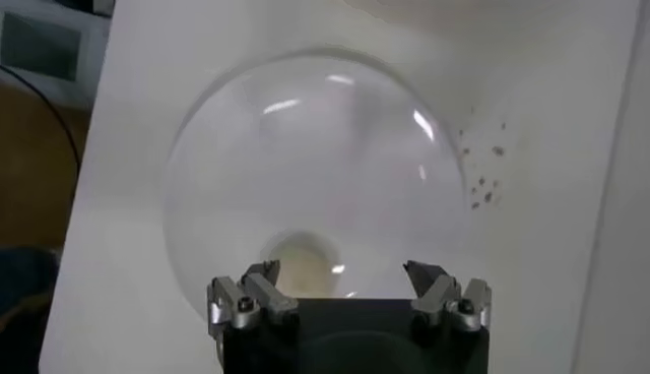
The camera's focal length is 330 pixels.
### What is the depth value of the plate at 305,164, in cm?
36.4 centimetres

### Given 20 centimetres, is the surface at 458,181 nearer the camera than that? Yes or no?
no

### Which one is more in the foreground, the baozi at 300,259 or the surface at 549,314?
the baozi at 300,259

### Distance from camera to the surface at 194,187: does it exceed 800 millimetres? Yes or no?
no

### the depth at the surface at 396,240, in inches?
14.9 inches

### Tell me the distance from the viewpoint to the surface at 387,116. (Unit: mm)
366 millimetres

